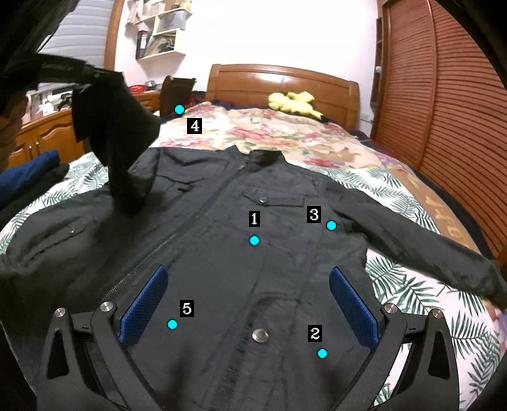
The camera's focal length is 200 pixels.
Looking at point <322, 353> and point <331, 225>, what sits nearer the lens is point <322, 353>.
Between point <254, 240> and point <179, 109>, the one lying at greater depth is point <179, 109>.
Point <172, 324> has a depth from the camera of 13.9 centimetres.
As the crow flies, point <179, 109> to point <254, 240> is 143.9 centimetres.
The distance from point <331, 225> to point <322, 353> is 19.4 centimetres.
